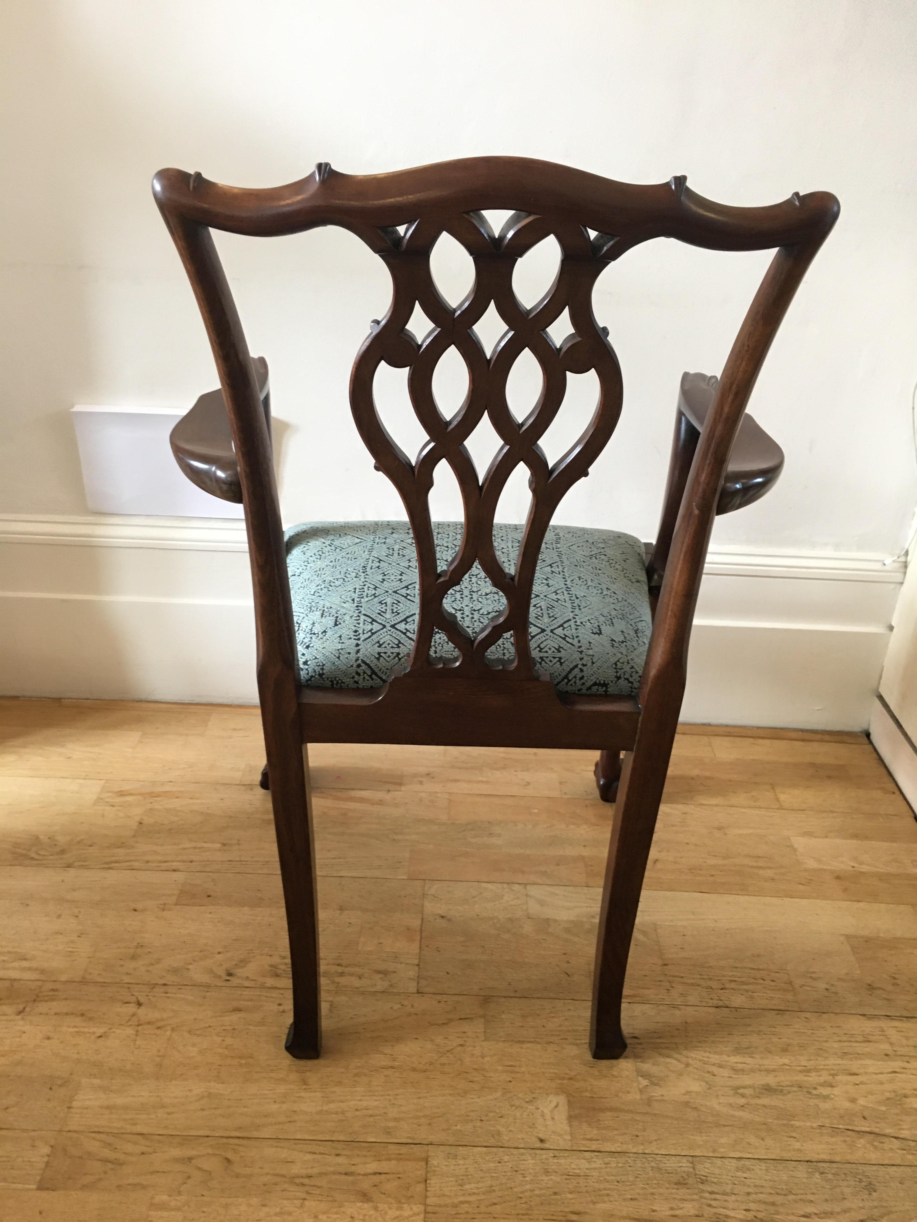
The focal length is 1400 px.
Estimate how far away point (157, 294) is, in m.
2.18
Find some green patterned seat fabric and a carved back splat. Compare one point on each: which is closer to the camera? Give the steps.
Green patterned seat fabric: pixel (387, 600), depth: about 163.0 cm
Carved back splat: pixel (487, 402), depth: about 137.5 cm
Comparison: 137.5 < 163.0
Closer to the camera: carved back splat
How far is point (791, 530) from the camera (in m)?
2.36
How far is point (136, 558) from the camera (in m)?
2.38
